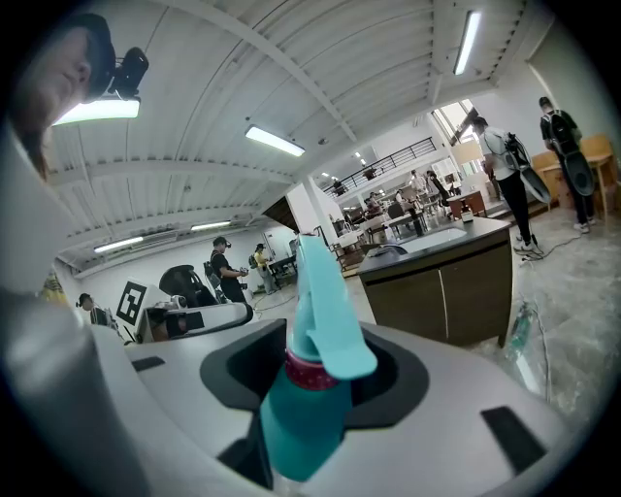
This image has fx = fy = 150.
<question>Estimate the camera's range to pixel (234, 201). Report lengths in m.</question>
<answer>Estimated at 3.678 m.</answer>
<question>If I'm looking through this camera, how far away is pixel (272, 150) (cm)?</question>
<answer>The depth is 241.9 cm.</answer>
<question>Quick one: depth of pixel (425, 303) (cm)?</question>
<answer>That's 61.9 cm.</answer>
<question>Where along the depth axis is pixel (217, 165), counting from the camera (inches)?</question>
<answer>Roughly 81.3 in from the viewpoint.</answer>
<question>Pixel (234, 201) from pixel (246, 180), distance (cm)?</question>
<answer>Roughly 99.4 cm in a straight line.</answer>
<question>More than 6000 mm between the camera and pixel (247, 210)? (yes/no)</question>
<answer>no</answer>
